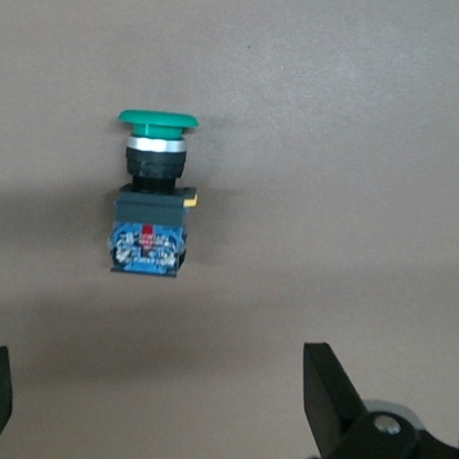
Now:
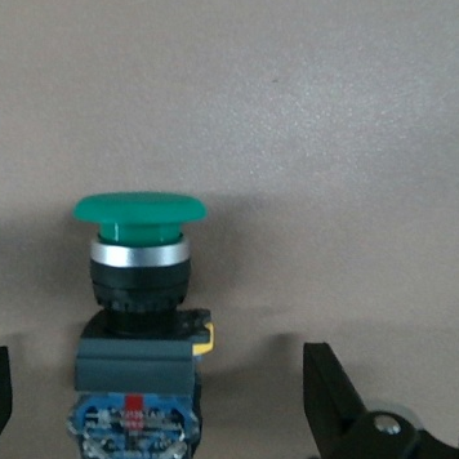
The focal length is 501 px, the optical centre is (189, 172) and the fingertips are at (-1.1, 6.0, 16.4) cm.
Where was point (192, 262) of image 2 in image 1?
[187, 156]
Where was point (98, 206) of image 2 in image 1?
[134, 114]
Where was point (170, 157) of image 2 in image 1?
[178, 91]
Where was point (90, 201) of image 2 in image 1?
[129, 111]
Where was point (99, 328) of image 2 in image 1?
[129, 188]
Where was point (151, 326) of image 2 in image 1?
[160, 189]
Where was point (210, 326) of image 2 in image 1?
[196, 193]
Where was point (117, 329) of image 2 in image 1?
[140, 188]
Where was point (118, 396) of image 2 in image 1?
[138, 226]
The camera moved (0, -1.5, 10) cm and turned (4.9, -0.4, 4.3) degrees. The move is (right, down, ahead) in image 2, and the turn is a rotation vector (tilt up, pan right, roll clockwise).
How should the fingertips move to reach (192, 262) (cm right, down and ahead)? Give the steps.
Match in image 1: (187, 156)
Lens distortion: small
Corrected for the turn = (187, 156) rotated by (-4.9, 0.4, -4.3) degrees = (191, 199)
Parallax in y = 199 - 262 = -63 px
Pixels from centre = 199 - 172 = 27 px
Depth = (focal length · move down - pixels from centre · move ahead) / parallax = (501 · (-1.5) - 27 · 10) / (-63) = (-751.5 - 270) / (-63) = -1021.5 / (-63) = 16.2 cm
Right of the camera = (x - centre x) · depth / focal length = (192 - 189) · 16.2 / 501 = 0.1 cm
Down from the camera = (y - centre y) · depth / focal length = (262 - 172) · 16.2 / 501 = 2.9 cm
Offset = (right, down, depth) - fingertips = (0.1, 2.9, 16.2) - (-1.1, 6.0, 16.4) = (1.2, -3.1, -0.2) cm
Is that point where the fingertips would close? no
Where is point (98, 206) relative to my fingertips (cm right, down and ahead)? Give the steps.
Match in image 1: (134, 114)
Lens distortion: small
Corrected for the turn = (134, 114) rotated by (-4.9, 0.4, -4.3) degrees = (135, 161)
Parallax in y = 161 - 206 = -45 px
Pixels from centre = 161 - 172 = -11 px
Depth = (focal length · move down - pixels from centre · move ahead) / parallax = (501 · (-1.5) - (-11) · 10) / (-45) = (-751.5 - (-110)) / (-45) = -641.5 / (-45) = 14.3 cm
Right of the camera = (x - centre x) · depth / focal length = (98 - 189) · 14.3 / 501 = -2.6 cm
Down from the camera = (y - centre y) · depth / focal length = (206 - 172) · 14.3 / 501 = 1.0 cm
Offset = (right, down, depth) - fingertips = (-2.6, 1.0, 14.3) - (-1.1, 6.0, 16.4) = (-1.5, -5.0, -2.1) cm
Is that point where the fingertips would close? no
